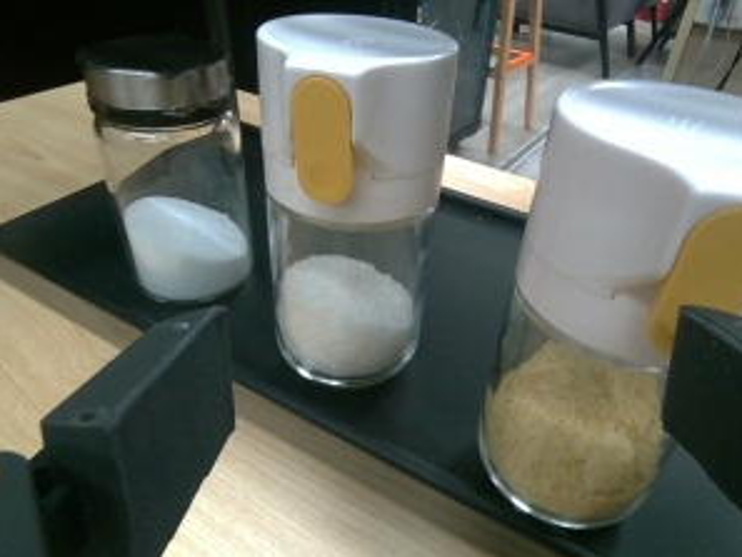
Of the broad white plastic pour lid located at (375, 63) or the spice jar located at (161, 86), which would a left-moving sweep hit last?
the spice jar

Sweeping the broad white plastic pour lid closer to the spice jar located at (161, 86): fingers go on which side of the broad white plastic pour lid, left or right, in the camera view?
right

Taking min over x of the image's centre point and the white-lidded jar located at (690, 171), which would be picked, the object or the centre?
the centre

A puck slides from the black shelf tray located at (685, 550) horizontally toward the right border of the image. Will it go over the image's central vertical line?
no

